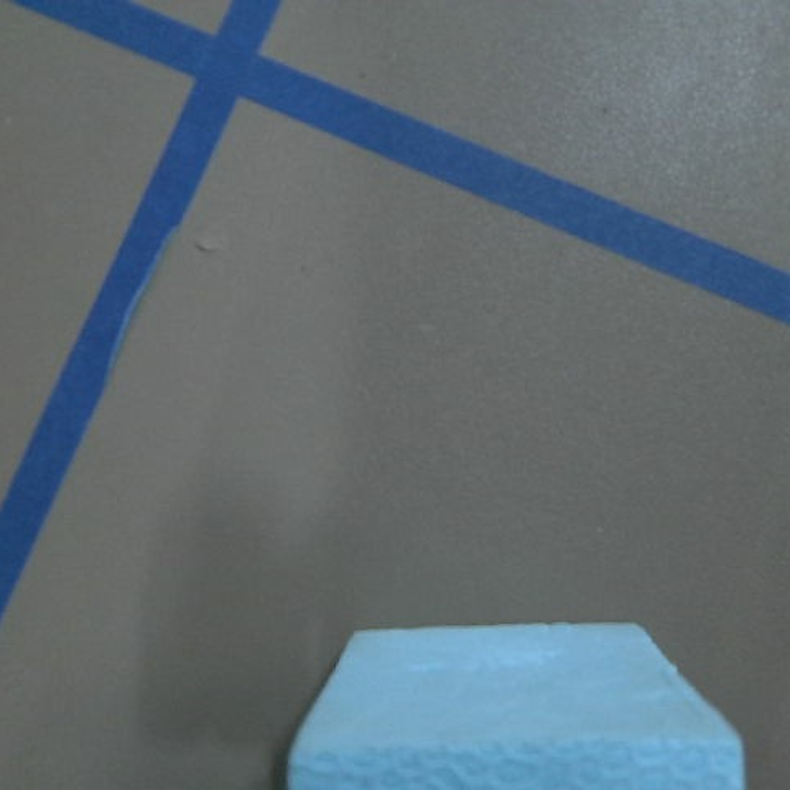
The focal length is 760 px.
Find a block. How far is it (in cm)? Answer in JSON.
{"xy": [557, 706], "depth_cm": 11.0}
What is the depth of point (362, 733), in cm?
10.3
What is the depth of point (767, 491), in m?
0.16
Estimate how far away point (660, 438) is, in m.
0.16
